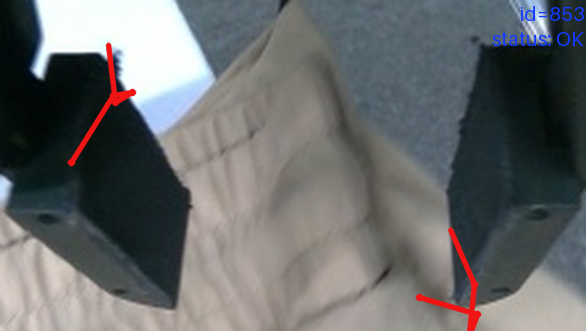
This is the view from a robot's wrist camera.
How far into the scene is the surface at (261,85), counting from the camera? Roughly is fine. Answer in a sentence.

That's 239 millimetres.

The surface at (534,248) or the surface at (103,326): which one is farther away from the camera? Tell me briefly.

Probably the surface at (103,326).

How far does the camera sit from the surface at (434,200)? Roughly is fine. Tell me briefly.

236 millimetres.

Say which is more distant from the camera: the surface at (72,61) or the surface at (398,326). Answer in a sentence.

The surface at (398,326) is farther.

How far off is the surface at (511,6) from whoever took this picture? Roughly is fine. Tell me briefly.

986 millimetres or so.

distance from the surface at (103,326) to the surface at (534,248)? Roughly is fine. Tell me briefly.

Roughly 184 millimetres in a straight line.

